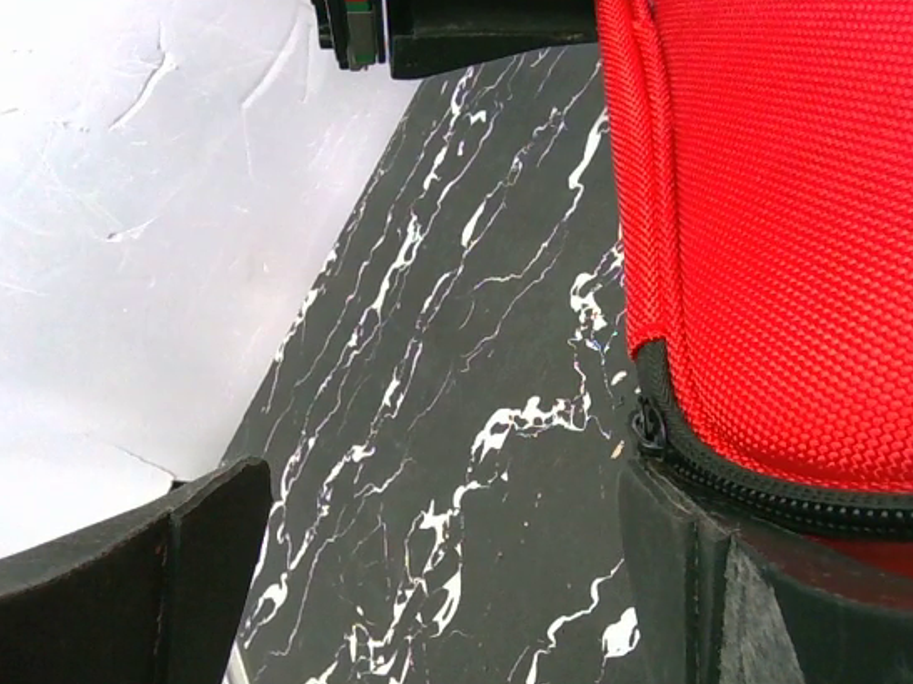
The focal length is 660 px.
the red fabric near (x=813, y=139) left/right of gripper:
right
